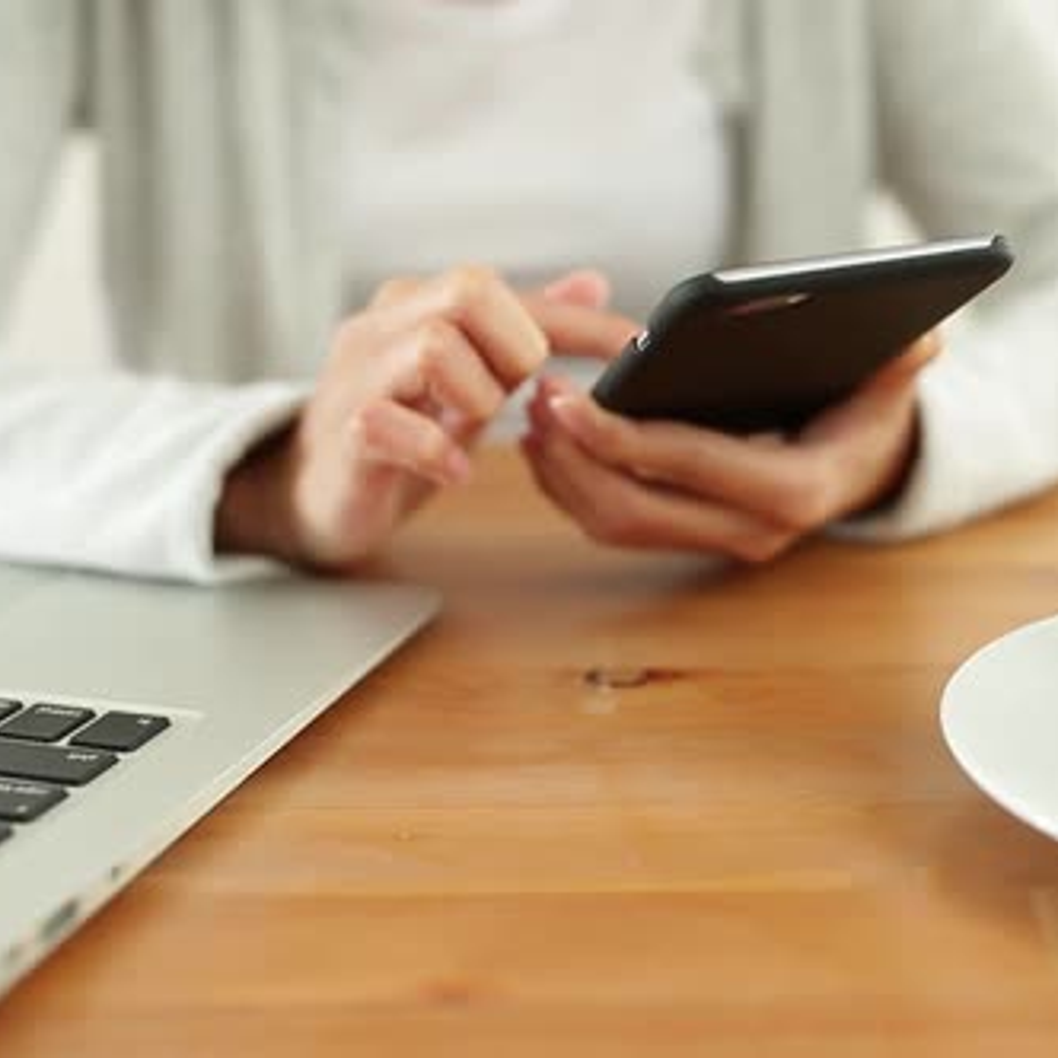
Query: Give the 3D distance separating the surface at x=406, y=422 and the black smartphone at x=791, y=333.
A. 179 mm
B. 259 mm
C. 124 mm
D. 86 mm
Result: C.
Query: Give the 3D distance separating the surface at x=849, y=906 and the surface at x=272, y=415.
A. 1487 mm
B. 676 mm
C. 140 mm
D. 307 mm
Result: D.
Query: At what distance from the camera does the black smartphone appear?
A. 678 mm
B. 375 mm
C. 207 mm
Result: A.
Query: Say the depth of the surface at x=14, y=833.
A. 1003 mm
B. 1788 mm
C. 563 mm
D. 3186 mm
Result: C.
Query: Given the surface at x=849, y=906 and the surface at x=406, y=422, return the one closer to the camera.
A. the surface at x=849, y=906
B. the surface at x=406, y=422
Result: A.
